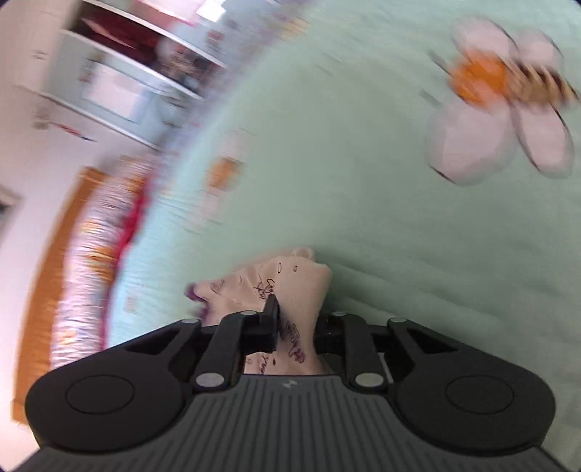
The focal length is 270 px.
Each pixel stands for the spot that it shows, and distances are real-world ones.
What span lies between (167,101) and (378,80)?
236.3 cm

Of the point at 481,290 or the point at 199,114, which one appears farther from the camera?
the point at 199,114

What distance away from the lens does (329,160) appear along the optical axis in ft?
0.72

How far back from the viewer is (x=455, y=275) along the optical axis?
4.31 inches

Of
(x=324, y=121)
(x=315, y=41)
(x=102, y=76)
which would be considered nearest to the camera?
(x=324, y=121)

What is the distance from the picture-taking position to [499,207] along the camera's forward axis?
100 millimetres

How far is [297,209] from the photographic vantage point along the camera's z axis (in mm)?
229

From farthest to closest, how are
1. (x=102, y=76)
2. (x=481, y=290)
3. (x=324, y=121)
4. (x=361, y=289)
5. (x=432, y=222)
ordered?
(x=102, y=76), (x=324, y=121), (x=361, y=289), (x=432, y=222), (x=481, y=290)

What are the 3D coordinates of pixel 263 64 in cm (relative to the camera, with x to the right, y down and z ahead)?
(-7.1, -42.3, 56.2)

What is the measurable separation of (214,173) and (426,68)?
15.79 inches

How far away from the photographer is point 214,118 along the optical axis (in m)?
0.72

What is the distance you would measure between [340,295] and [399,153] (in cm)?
9.9

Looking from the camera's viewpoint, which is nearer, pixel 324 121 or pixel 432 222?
pixel 432 222

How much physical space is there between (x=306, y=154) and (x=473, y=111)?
0.523ft

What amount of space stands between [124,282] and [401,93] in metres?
1.15

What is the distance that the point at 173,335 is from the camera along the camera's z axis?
7.9 cm

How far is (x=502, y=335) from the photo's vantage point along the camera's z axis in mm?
81

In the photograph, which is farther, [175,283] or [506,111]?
[175,283]

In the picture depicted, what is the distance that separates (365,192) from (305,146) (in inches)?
4.27

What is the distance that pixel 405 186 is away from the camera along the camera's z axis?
0.15m

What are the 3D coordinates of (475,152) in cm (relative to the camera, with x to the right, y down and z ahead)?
(9.9, -4.6, 11.7)

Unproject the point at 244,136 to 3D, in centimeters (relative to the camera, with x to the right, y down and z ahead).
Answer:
(-7.9, -16.8, 42.3)

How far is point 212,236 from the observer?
36.4 centimetres
